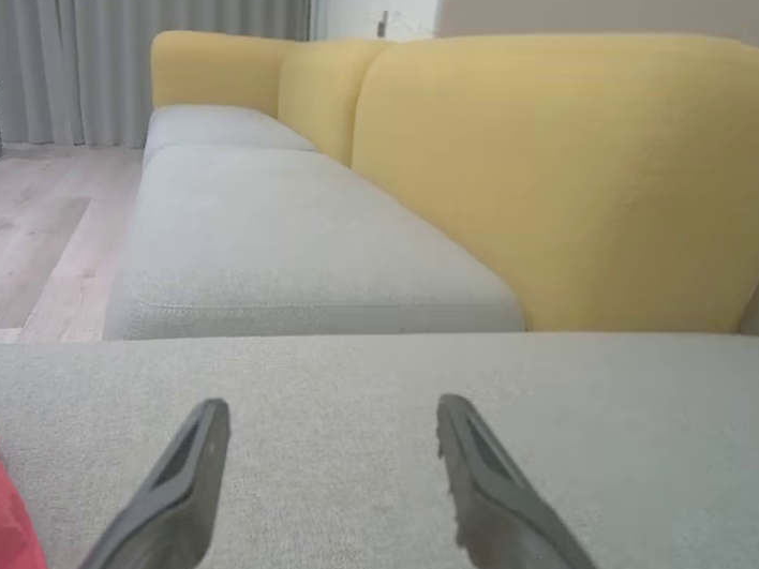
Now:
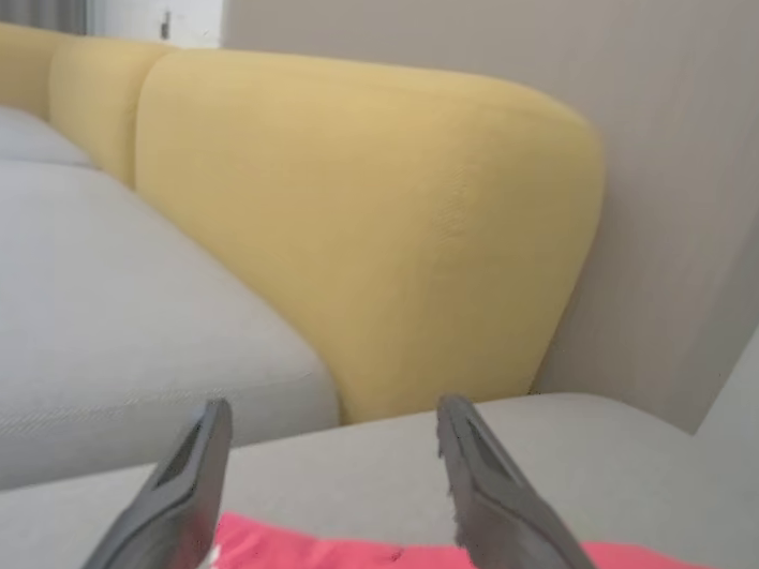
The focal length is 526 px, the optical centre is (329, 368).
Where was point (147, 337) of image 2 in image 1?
[374, 260]
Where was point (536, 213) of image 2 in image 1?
[736, 157]
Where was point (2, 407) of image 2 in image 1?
[278, 294]
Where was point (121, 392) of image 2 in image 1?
[356, 294]
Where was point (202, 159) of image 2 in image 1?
[415, 134]
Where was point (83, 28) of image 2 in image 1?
[305, 35]
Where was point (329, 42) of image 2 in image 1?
[540, 21]
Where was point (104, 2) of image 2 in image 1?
[326, 10]
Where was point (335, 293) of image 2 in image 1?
[530, 237]
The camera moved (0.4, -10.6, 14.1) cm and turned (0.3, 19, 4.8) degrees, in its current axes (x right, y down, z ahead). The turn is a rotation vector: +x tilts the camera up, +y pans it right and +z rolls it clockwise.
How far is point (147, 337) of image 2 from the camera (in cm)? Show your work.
In image 1: (374, 260)
Lens distortion: small
Without the rotation = (374, 260) rotated by (-0.3, -19, -4.8) degrees = (187, 264)
Parallax in y = 264 − 337 = -73 px
Pixels from centre = 264 − 368 = -104 px
Depth = (focal length × move down − pixels from centre × move ahead) / parallax = (526 × (-10.6) − (-104) × 14.1) / (-73) = (-5575.6 − (-1466.4)) / (-73) = -4109.2 / (-73) = 56.3 cm
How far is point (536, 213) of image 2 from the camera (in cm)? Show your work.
In image 1: (736, 157)
Lens distortion: too large to triangulate
Depth by eye ≈ 59.4 cm
